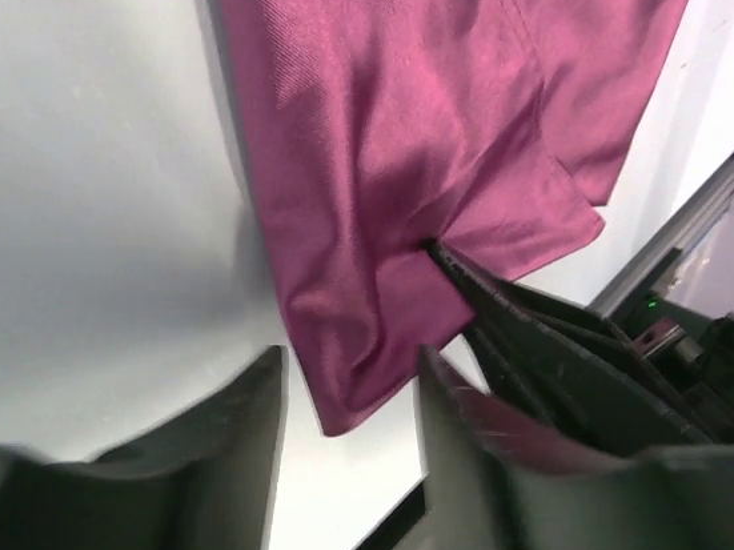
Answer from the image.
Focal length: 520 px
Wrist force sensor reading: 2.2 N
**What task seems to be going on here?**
A robot seems to be handling a piece of cloth, perhaps to fold or straighten it.

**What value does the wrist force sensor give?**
2.2 N

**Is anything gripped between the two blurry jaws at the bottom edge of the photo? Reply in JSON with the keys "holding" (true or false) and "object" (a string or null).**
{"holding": false, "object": null}

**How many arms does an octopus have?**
Eight

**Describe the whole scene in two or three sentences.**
A wrinkled magenta cloth lies on a plain, pale surface. Two blurry dark gripper jaws stick up from the bottom edge, and another black, pointed tool reaches in from the right to the cloth. Some dark equipment is visible at the right edge.

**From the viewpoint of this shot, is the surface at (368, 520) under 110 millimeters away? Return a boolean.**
false

